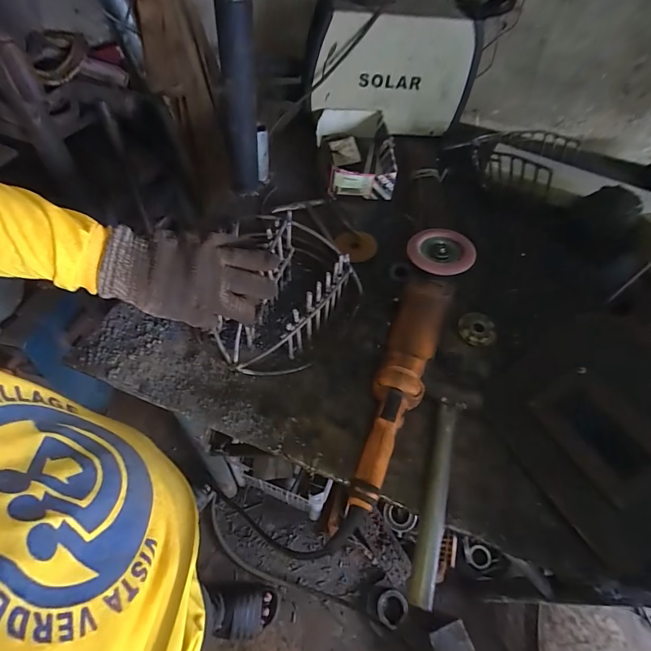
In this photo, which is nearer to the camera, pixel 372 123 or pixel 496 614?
pixel 372 123

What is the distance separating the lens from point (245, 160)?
659 mm

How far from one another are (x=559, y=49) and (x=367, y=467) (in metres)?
0.973

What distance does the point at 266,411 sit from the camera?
44.9 centimetres

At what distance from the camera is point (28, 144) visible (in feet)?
3.043

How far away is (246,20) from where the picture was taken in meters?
0.473

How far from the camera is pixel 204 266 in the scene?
0.391 meters

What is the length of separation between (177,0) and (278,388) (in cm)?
88.8

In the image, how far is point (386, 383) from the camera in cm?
43.3

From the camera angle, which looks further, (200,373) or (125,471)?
(200,373)

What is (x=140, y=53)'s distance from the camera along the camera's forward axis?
89.7 centimetres

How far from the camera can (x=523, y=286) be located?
638 mm

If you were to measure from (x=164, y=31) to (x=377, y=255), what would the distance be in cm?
71.7

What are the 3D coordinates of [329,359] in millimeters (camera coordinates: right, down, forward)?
(6, 47, 510)

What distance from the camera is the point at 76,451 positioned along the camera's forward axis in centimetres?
27.2

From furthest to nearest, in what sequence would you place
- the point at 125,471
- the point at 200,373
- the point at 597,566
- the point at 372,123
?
the point at 372,123, the point at 200,373, the point at 597,566, the point at 125,471

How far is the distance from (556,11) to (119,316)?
1011 millimetres

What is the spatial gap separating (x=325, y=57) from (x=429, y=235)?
440 millimetres

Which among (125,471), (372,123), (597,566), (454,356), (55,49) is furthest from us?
(55,49)

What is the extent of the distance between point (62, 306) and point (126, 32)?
75.2cm

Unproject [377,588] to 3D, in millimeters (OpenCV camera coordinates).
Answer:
(148, 751, 1051)

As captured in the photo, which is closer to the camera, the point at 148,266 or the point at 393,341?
the point at 148,266

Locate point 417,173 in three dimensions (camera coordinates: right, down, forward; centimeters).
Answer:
(18.6, -30.8, 74.4)
